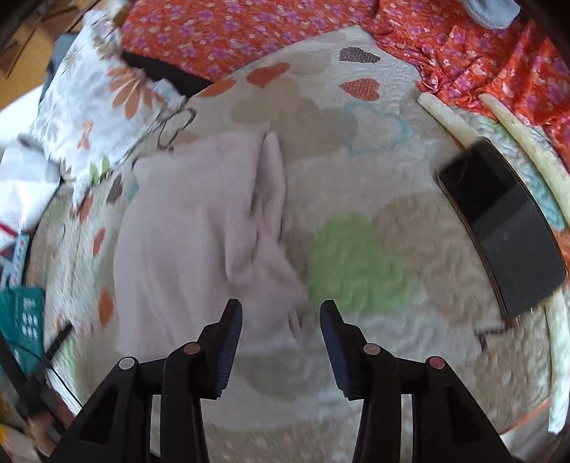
1. Who's closer to the camera, the point at column 177, row 230 or the point at column 291, row 124?
The point at column 177, row 230.
2. Where in the image can you see a pale pink garment?
column 195, row 227
